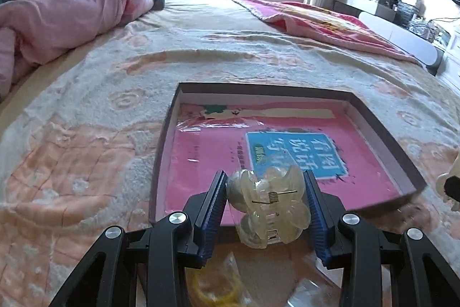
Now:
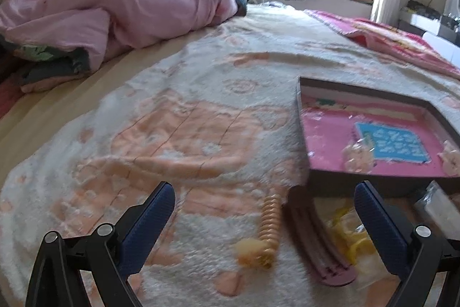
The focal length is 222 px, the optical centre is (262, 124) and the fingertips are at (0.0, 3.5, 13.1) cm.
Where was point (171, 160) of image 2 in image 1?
[43, 205]
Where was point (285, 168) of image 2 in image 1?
[144, 209]
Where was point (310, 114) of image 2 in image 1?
[189, 128]
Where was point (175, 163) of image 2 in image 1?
[45, 209]
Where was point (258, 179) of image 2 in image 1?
[116, 223]
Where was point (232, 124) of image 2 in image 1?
[105, 151]
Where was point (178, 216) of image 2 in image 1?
[50, 266]
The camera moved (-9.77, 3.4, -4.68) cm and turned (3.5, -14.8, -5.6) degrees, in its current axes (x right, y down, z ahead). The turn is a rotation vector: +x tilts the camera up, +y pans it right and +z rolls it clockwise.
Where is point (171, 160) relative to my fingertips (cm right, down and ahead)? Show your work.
In image 1: (43, 205)
Lens distortion: too large to triangulate
Depth ≈ 22.7 cm
Right of the camera ≈ -10.0 cm
Down from the camera ≈ 4.0 cm
From the fingertips = (right, down, depth) − fingertips = (-10.0, 4.0, 22.7) − (0.0, 3.5, 13.1) = (-10.0, 0.5, 9.6) cm
Would closing now pinch that exact spot? no
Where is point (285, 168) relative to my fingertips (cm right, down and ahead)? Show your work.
In image 1: (144, 209)
Lens distortion: too large to triangulate
Depth ≈ 24.9 cm
Right of the camera ≈ 2.6 cm
Down from the camera ≈ 5.1 cm
From the fingertips = (right, down, depth) − fingertips = (2.6, 5.1, 24.9) − (0.0, 3.5, 13.1) = (2.6, 1.6, 11.8) cm
Would closing now pinch that exact spot? no
